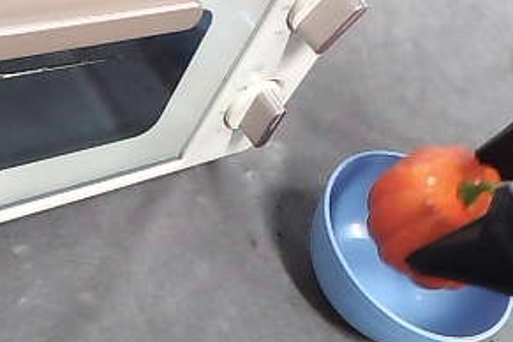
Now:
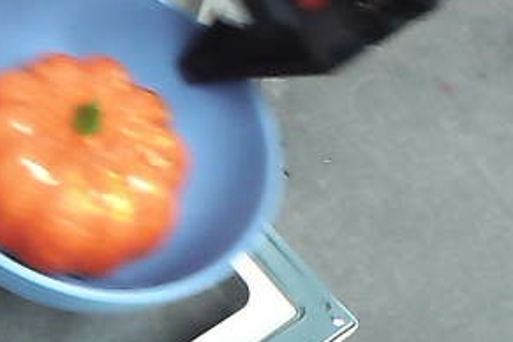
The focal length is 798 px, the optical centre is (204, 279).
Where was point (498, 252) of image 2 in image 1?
out of view
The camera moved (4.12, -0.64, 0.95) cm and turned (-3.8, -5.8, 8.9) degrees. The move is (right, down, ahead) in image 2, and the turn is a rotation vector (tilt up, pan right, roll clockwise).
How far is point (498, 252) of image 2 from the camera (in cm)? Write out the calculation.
Same point in image 1: out of view, so can't triangulate
Depth ≈ 50.1 cm
